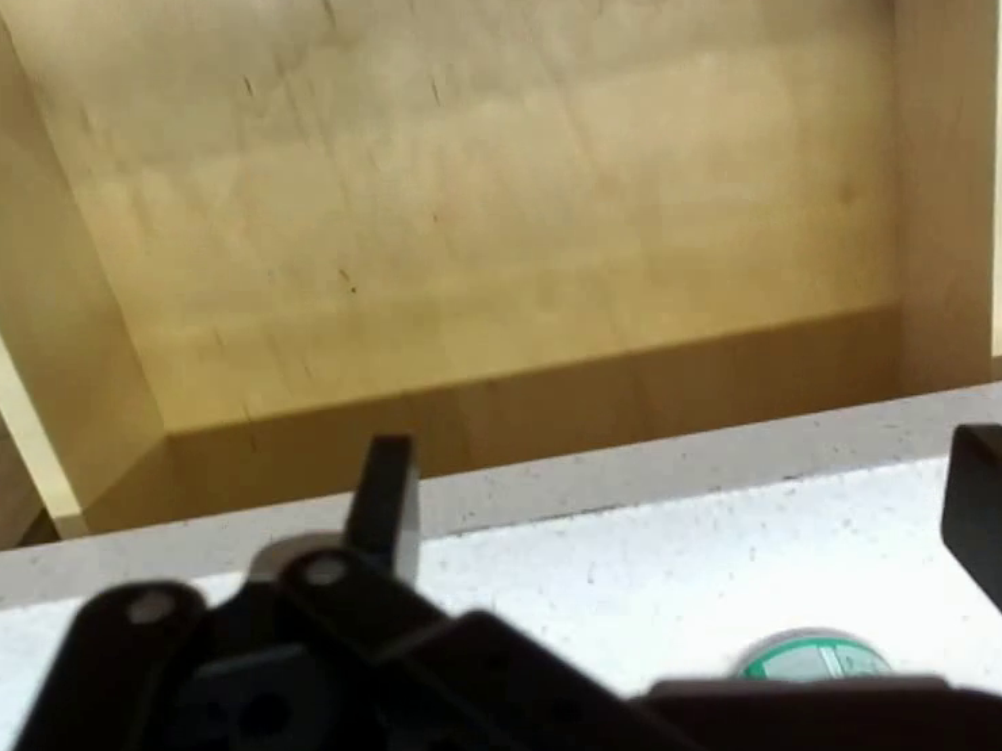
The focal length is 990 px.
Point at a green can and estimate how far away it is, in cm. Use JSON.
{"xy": [817, 652], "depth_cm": 31.0}
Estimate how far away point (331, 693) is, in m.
0.11
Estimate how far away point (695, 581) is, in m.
0.31
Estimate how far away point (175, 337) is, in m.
0.45
